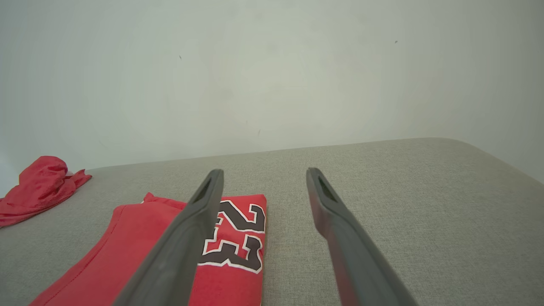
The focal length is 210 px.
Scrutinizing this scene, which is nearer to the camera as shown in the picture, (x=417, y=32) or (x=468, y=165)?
(x=468, y=165)

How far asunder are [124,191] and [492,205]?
58.3 cm

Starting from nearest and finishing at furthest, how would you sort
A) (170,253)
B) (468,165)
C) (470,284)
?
(170,253), (470,284), (468,165)

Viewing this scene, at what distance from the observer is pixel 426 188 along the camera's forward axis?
28.8cm

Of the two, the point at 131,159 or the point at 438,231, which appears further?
the point at 131,159

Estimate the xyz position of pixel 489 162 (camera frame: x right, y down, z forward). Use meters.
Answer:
(0.370, -0.010, 0.340)

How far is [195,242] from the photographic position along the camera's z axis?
2.98 inches

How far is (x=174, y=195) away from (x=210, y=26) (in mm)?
466

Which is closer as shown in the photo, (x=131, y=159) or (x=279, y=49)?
(x=279, y=49)

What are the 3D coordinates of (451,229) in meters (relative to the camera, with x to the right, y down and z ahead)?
(0.198, 0.068, 0.223)

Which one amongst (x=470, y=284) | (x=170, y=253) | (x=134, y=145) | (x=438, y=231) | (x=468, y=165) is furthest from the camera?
(x=134, y=145)

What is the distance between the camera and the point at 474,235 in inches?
8.39

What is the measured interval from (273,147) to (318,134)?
148 mm

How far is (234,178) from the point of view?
1.246 feet

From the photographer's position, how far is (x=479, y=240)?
20.7 cm

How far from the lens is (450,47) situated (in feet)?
1.638

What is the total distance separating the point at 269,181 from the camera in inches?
13.96

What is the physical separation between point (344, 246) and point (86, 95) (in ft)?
3.043

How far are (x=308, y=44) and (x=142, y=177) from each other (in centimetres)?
51.8

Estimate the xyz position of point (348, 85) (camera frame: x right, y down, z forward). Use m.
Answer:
(0.208, -0.228, 0.567)

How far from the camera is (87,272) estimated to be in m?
0.216

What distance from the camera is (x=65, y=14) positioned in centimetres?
56.9

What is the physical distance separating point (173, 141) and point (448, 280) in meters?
0.749
